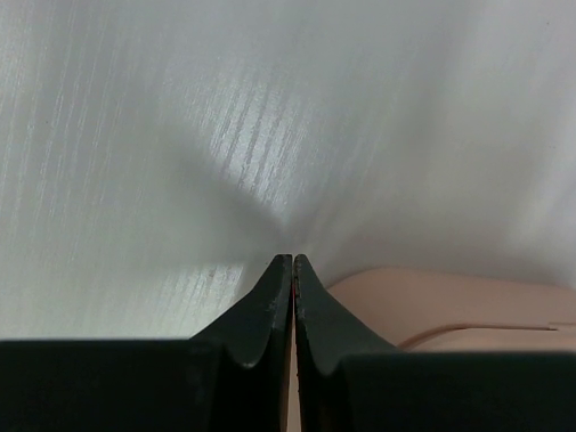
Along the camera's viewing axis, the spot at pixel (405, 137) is 15.5 cm out.
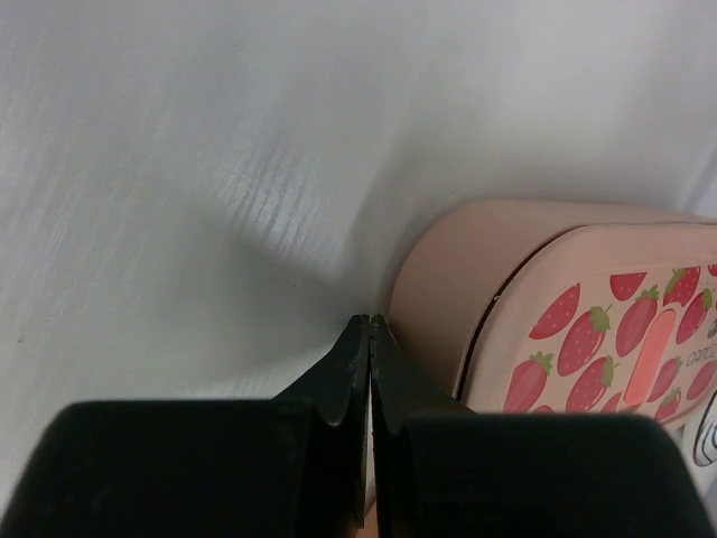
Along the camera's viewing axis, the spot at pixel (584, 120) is 17.5 cm out.
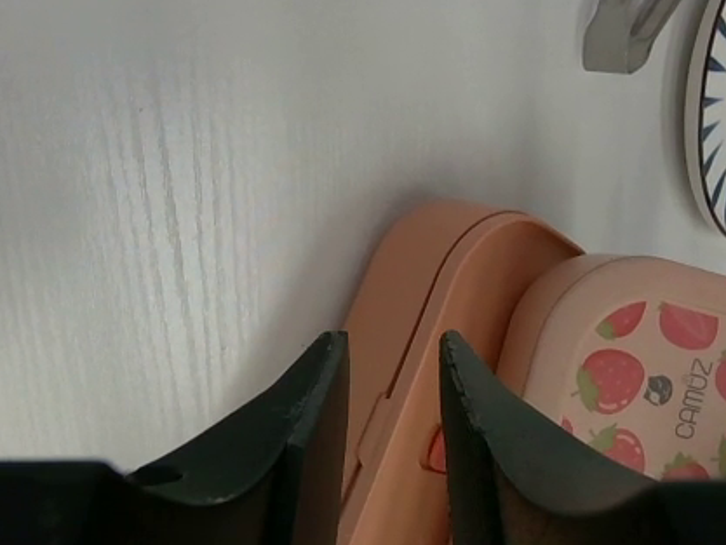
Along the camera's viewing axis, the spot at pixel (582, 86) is 32.9 cm out.
